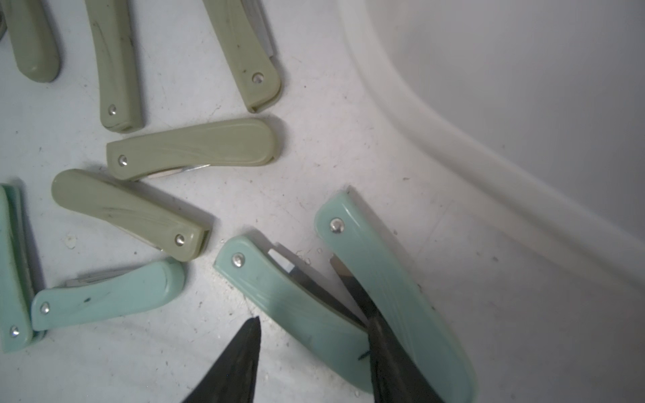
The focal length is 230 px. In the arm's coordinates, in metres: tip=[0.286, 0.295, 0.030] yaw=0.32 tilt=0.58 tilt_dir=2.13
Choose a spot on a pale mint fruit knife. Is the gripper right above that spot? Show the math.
Pale mint fruit knife: pixel (104, 296)
Going straight down, the gripper lands at: (317, 323)
Offset right in the image ≈ -0.114 m
Offset up in the image ≈ 0.004 m
Image right, in the arm's axes = (cos(yaw), sin(yaw)) = (cos(0.32), sin(0.32)) = (0.949, 0.315)
Image up, in the arm's axes = (-sin(yaw), cos(yaw)) = (-0.315, 0.949)
Move = offset right × image right + offset up × image up = -0.114 × (0.949, 0.315) + 0.004 × (-0.315, 0.949) = (-0.109, -0.032) m
Goal = tip + move = (0.286, 0.295) + (-0.109, -0.032) = (0.177, 0.263) m
Distance to move = √((-0.109)² + (-0.032)²) = 0.114 m
Lined up (within 0.02 m)? 0.114 ≥ 0.02, so no
